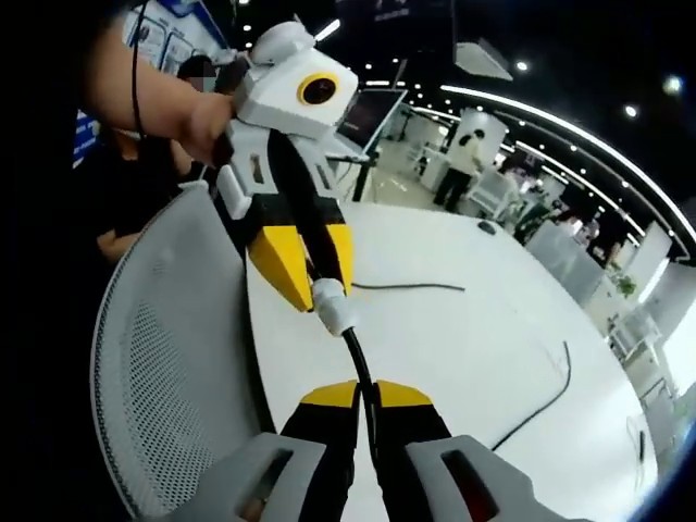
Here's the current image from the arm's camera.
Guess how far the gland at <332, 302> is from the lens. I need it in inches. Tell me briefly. In this image, the depth of the gland at <332, 302> is roughly 4.7 in.
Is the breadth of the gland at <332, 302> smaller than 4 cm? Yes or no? yes
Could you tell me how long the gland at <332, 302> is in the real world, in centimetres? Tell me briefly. In the real world, the longest dimension of the gland at <332, 302> is about 3.1 cm.
